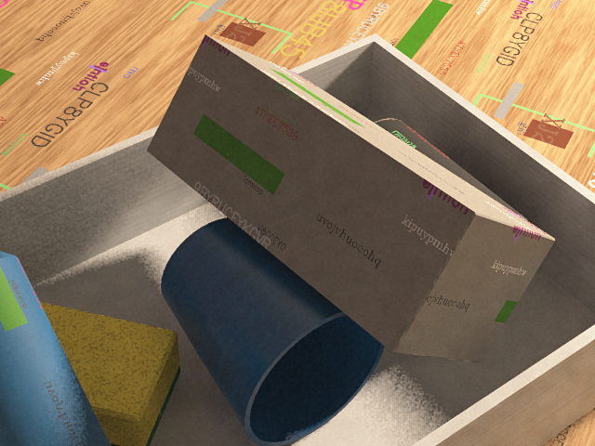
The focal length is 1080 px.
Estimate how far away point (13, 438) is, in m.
0.460
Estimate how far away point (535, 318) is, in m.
0.625
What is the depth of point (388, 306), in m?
0.481
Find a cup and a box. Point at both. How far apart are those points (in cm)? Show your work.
Cup: pixel (257, 326), depth: about 51.1 cm
Box: pixel (349, 205), depth: about 50.4 cm
Difference across the image: about 7.2 cm
Depth difference = 51.1 - 50.4 = 0.7 cm
Distance = sqrt(difference across the image^2 + depth difference^2) = sqrt(7.2^2 + 0.7^2) = 7.2 cm
